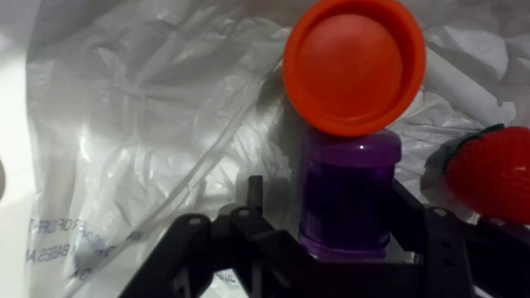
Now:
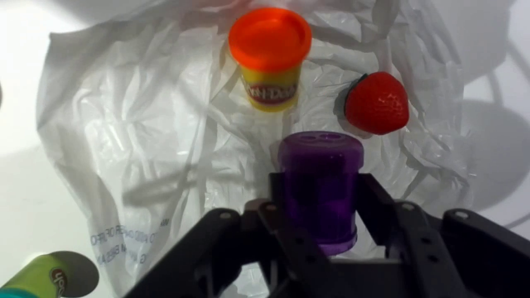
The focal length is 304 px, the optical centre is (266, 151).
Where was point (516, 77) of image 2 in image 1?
out of view
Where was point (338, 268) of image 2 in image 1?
on the gripper
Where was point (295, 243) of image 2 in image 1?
on the gripper
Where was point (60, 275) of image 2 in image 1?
out of view
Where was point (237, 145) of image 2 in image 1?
hidden
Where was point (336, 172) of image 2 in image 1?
moved
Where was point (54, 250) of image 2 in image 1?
out of view
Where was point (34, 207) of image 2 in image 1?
out of view
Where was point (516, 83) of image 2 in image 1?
out of view
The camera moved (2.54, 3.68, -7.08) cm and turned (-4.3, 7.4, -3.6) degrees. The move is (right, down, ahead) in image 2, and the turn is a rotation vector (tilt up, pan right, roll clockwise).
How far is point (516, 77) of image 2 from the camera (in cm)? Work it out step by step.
Match in image 1: out of view, so can't triangulate
Depth by eye ≈ 25.8 cm
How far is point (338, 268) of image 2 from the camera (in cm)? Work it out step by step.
Match in image 1: it moves with the camera, so can't triangulate
Depth by eye ≈ 9.1 cm
